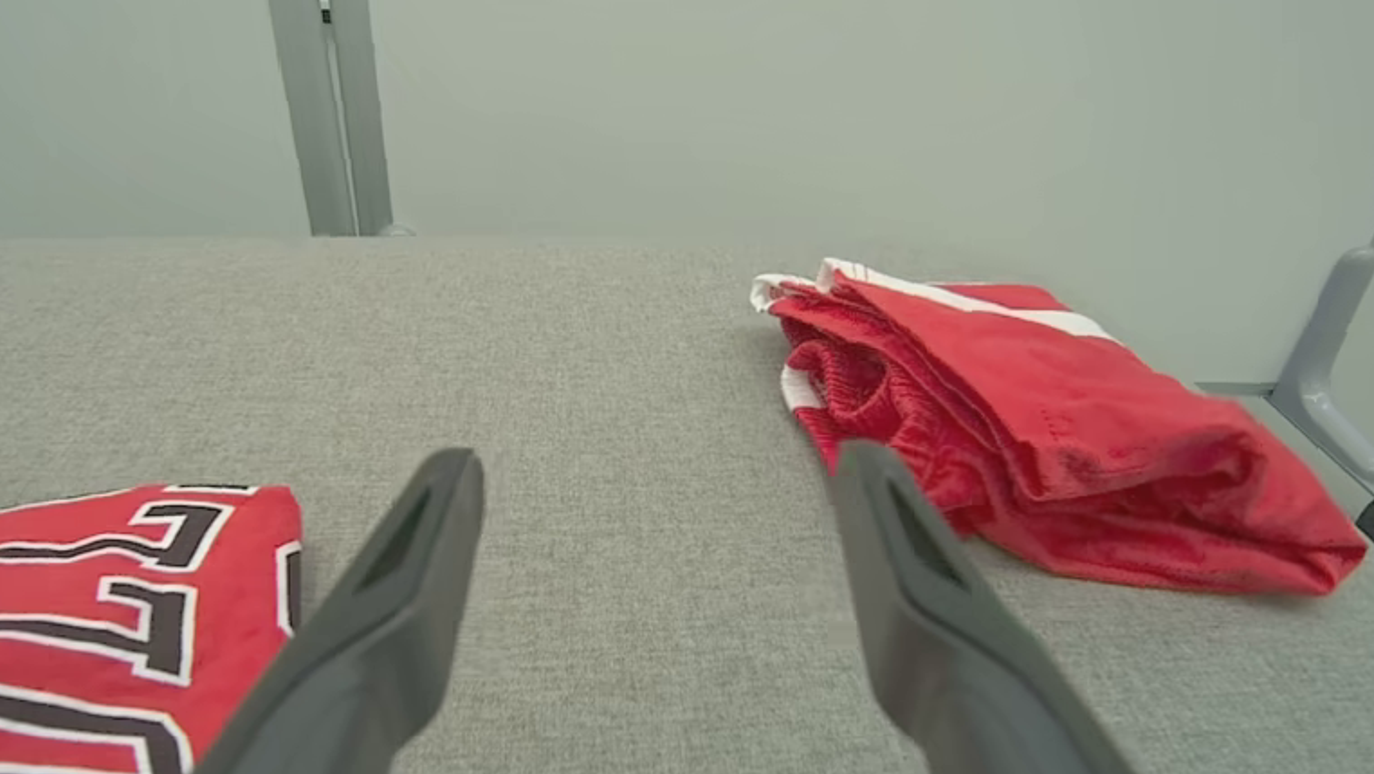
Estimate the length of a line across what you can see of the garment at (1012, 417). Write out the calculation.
True span ≈ 22.0 cm
Endpoints: (755, 285), (1336, 583)
Span in pixels = sqrt((1336 - 755)^2 + (583 - 285)^2) = 653 px
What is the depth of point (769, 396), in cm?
34.1
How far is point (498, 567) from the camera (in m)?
0.258
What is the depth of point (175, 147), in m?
0.702
